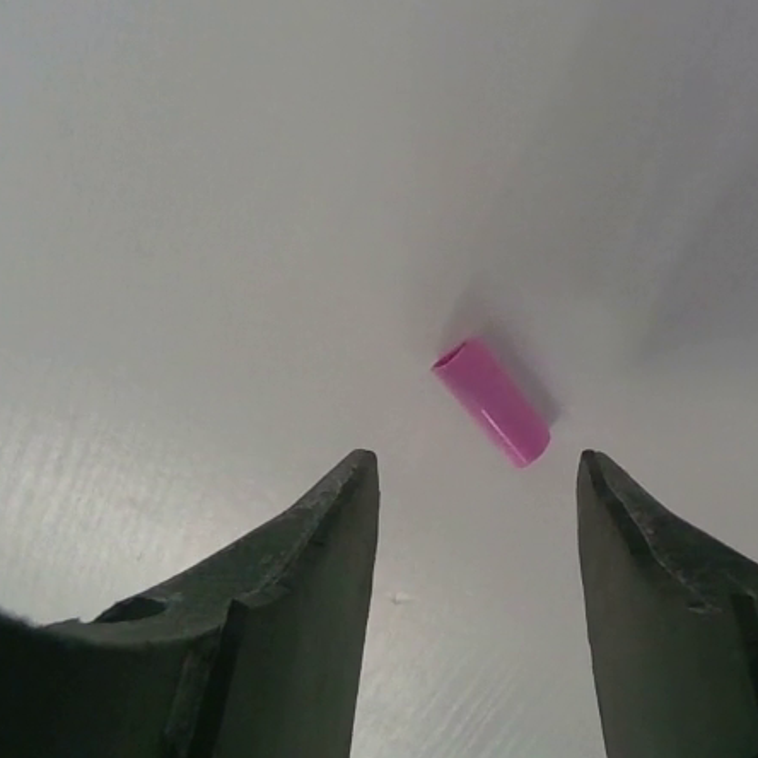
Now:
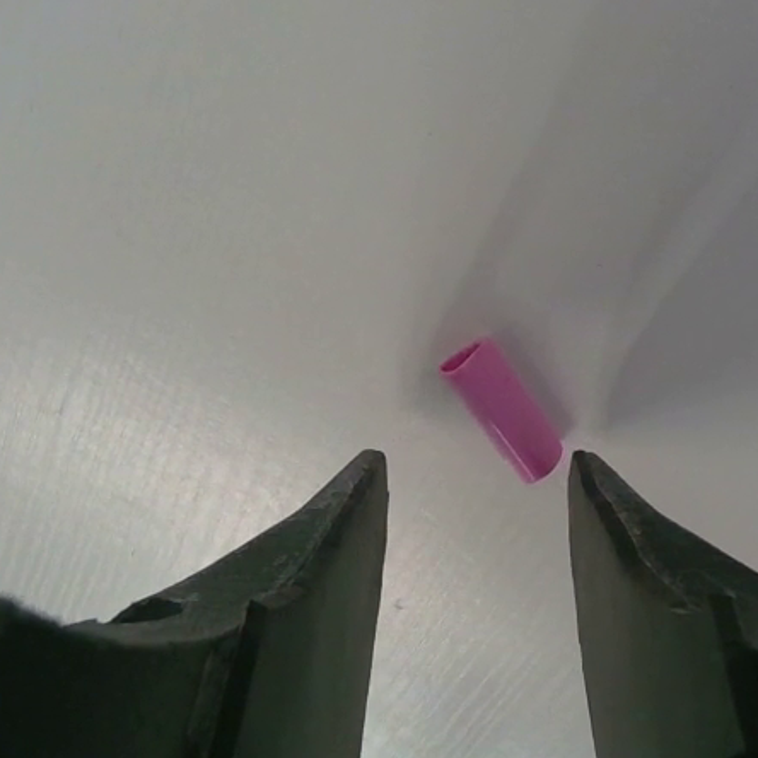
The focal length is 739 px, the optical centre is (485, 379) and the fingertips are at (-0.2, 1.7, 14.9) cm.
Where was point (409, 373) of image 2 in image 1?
[402, 371]
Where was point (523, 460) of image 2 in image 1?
[515, 445]
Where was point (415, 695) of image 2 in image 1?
[411, 692]
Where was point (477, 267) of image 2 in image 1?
[465, 271]
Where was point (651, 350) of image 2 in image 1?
[631, 340]
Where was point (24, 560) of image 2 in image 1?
[30, 568]
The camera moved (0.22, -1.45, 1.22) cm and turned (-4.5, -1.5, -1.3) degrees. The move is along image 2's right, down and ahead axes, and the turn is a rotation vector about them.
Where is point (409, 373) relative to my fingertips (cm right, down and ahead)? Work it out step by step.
Same point in image 1: (402, 371)
Lens distortion: small
Without the rotation = (402, 371) rotated by (4.5, 1.5, 1.3) degrees = (422, 311)
Disparity in y = 311 - 373 = -62 px
Pixels from centre = 311 - 379 = -68 px
Depth = (focal length * move down - pixels from centre * move ahead) / disparity = (739 * (-1.45) - (-68) * 1.22) / (-62) = (-1071.55 - (-82.96)) / (-62) = -988.59 / (-62) = 15.9 cm
Right of the camera = (x - centre x) * depth / focal length = (409 - 485) * 15.9 / 739 = -1.6 cm
Down from the camera = (y - centre y) * depth / focal length = (373 - 379) * 15.9 / 739 = -0.1 cm
From the fingertips = (right, down, depth) - fingertips = (-1.6, -0.1, 15.9) - (-0.2, 1.7, 14.9) = (-1.4, -1.8, 1.0) cm
Between the fingers? no
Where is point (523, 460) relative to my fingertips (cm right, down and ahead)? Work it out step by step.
Same point in image 1: (515, 445)
Lens distortion: small
Without the rotation = (515, 445) rotated by (4.5, 1.5, 1.3) degrees = (533, 388)
Disparity in y = 388 - 460 = -72 px
Pixels from centre = 388 - 379 = 9 px
Depth = (focal length * move down - pixels from centre * move ahead) / disparity = (739 * (-1.45) - 9 * 1.22) / (-72) = (-1071.55 - 10.98) / (-72) = -1082.53 / (-72) = 15.0 cm
Right of the camera = (x - centre x) * depth / focal length = (523 - 485) * 15.0 / 739 = 0.8 cm
Down from the camera = (y - centre y) * depth / focal length = (460 - 379) * 15.0 / 739 = 1.6 cm
From the fingertips = (right, down, depth) - fingertips = (0.8, 1.6, 15.0) - (-0.2, 1.7, 14.9) = (1.0, -0.1, 0.1) cm
Between the fingers? yes
